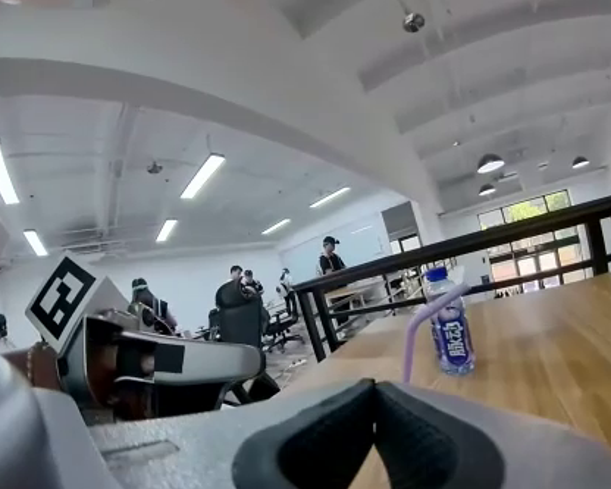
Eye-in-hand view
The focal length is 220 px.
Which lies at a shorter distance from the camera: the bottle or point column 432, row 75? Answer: The bottle.
